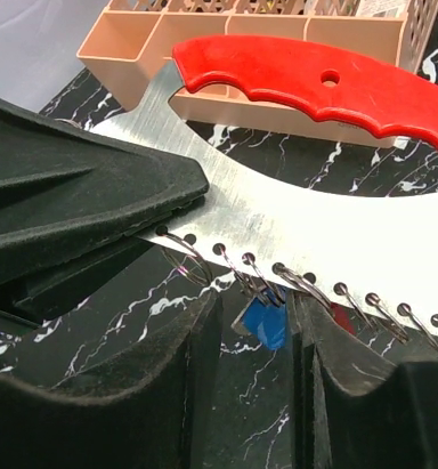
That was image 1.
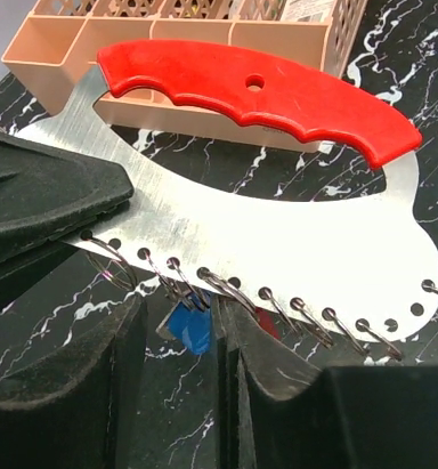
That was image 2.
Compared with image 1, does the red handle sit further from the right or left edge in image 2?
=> Right
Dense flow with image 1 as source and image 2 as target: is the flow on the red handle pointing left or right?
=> Left
